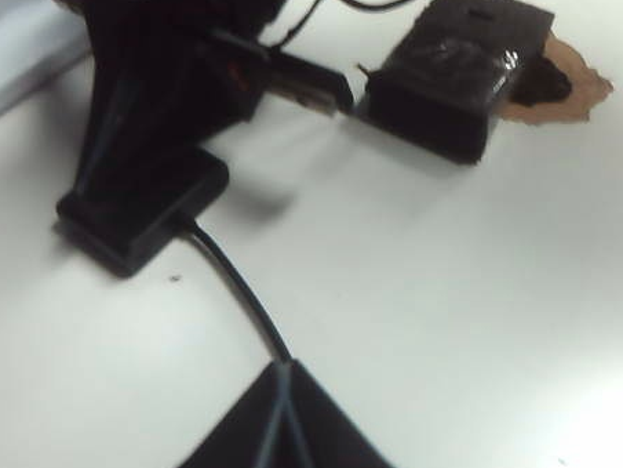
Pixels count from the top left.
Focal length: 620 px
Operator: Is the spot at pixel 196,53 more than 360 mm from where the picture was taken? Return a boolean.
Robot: false
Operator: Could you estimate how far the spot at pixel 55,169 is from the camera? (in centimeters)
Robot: 34.1 cm
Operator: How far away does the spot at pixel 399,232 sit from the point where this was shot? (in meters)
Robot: 0.318 m
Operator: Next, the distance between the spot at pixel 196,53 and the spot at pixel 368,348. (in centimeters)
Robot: 14.9 cm
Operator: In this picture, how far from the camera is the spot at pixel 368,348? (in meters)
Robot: 0.282 m
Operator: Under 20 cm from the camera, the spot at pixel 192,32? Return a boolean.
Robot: false
